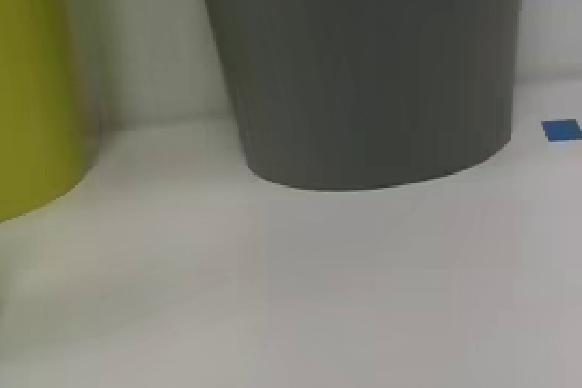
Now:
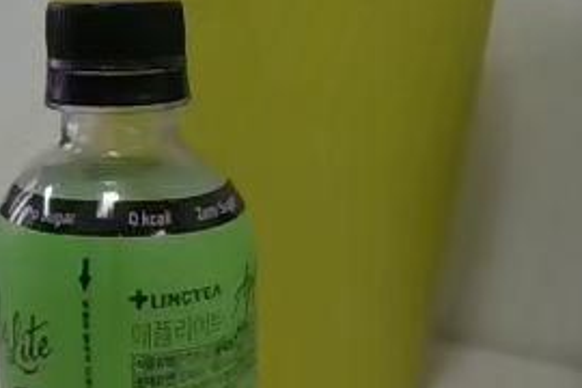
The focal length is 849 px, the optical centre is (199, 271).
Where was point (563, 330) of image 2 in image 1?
[183, 96]
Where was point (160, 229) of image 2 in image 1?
out of view
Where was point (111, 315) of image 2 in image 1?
out of view
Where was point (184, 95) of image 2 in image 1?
out of view
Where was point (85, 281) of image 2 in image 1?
out of view
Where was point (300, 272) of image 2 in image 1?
out of view
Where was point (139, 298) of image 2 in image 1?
out of view
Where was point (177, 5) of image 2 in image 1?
out of view
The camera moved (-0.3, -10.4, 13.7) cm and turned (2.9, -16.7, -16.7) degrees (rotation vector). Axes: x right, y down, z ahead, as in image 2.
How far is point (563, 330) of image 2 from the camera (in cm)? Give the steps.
In image 1: (183, 96)
Lens distortion: small
With the camera's turn undone = (183, 96) rotated by (-2.9, 16.7, 16.7) degrees = (480, 173)
Shift in y = 173 − 330 = -157 px
Pixels from centre = 173 − 271 = -98 px
Depth = (focal length × move down − pixels from centre × move ahead) ÷ shift = (849 × (-10.4) − (-98) × 13.7) ÷ (-157) = (-8829.6 − (-1342.6)) ÷ (-157) = -7487 ÷ (-157) = 47.7 cm
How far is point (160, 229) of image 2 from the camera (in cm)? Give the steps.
In image 1: out of view, so can't triangulate
Depth by eye ≈ 17.4 cm
